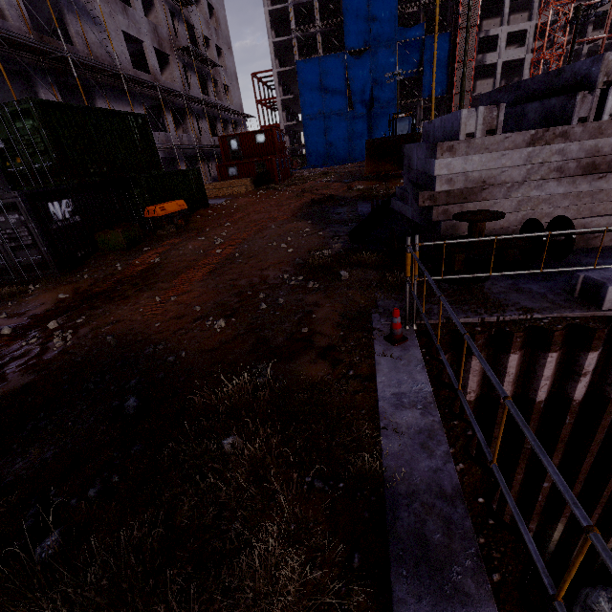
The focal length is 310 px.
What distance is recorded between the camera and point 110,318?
6.33 m

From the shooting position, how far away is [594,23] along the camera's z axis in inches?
1895

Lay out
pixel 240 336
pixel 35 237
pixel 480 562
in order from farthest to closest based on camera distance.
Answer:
pixel 35 237, pixel 240 336, pixel 480 562

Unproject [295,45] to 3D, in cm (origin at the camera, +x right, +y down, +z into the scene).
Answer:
(-180, -4266, 5009)

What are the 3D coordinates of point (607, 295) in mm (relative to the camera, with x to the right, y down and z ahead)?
(4233, -154, 4293)

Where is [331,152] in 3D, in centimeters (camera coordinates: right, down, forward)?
(458, -2773, 5528)

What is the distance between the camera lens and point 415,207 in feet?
25.8

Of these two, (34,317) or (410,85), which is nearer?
(34,317)

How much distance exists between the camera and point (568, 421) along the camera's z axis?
188 inches

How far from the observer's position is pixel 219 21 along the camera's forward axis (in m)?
39.0

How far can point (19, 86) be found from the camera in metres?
15.7

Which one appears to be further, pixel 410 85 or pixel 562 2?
pixel 410 85

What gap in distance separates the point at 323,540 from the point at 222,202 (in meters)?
22.5

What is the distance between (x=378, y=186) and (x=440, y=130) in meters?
12.9

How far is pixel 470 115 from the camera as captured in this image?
5719 mm

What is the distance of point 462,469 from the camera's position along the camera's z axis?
104 inches

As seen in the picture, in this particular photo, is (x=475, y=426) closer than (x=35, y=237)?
Yes

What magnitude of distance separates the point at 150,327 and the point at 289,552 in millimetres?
4783

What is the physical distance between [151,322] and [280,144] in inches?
1269

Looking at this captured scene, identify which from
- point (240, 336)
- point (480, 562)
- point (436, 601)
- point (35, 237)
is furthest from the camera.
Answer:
point (35, 237)

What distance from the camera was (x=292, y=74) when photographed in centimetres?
5556

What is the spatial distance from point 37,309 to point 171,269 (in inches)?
130

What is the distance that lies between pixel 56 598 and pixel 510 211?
831cm
